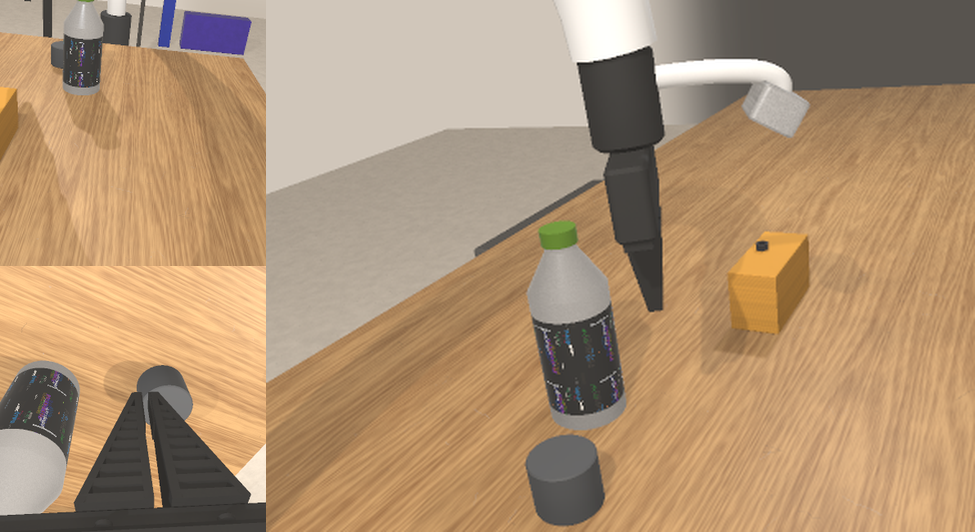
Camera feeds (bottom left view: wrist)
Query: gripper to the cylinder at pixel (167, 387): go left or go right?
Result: right
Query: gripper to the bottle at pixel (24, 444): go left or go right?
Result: left
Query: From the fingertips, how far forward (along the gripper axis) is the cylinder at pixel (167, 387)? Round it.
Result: 9 cm
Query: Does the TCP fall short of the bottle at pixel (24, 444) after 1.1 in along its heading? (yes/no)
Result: no
